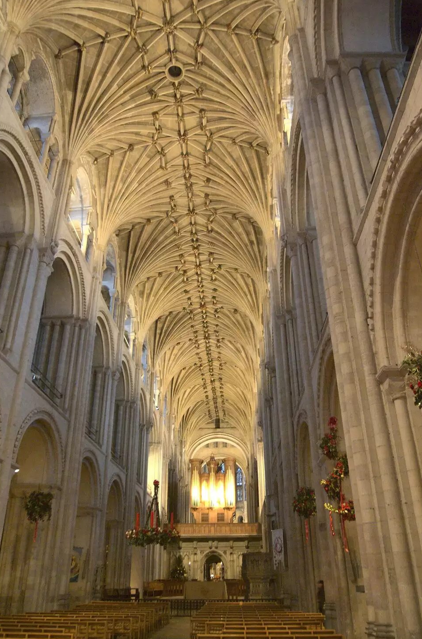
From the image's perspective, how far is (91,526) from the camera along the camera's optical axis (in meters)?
18.2

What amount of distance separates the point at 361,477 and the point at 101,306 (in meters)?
15.4

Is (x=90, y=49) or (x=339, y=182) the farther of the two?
(x=90, y=49)

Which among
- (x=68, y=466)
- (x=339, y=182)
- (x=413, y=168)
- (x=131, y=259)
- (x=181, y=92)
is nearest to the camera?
(x=413, y=168)

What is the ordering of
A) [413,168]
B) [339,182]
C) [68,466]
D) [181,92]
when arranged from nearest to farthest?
[413,168] → [339,182] → [68,466] → [181,92]

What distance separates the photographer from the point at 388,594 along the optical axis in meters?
6.27

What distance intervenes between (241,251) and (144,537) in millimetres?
13669

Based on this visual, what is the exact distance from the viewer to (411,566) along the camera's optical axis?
234 inches

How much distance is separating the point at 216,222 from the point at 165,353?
13719 mm

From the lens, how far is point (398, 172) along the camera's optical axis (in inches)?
249

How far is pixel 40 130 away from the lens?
16.1 metres

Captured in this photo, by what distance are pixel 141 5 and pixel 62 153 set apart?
5.05 meters

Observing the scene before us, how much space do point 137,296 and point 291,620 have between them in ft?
69.3

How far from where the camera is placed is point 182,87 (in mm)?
18133

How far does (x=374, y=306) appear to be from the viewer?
714cm

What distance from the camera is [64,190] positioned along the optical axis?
16274 millimetres

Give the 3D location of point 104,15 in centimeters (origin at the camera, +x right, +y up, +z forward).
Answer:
(-320, 916, 1565)

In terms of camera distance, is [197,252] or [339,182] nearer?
[339,182]

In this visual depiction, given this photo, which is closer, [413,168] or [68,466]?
[413,168]

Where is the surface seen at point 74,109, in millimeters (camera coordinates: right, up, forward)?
(-4590, 7044, 17405)

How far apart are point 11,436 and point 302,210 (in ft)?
30.3

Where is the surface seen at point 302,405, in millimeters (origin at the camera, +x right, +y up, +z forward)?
(2425, -2263, 13683)

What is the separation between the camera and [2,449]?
447 inches
